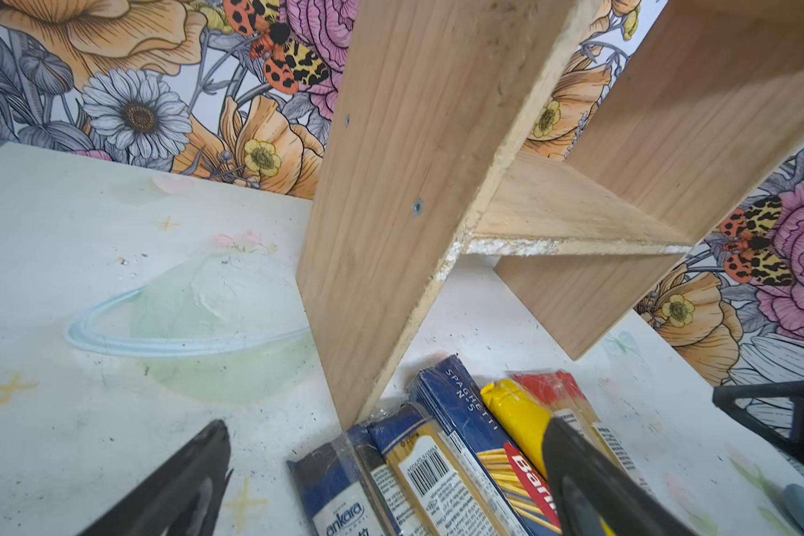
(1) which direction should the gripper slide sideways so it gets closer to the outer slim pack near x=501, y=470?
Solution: right
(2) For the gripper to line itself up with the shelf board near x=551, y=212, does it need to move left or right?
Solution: right
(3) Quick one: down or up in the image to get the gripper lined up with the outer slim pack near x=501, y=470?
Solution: down
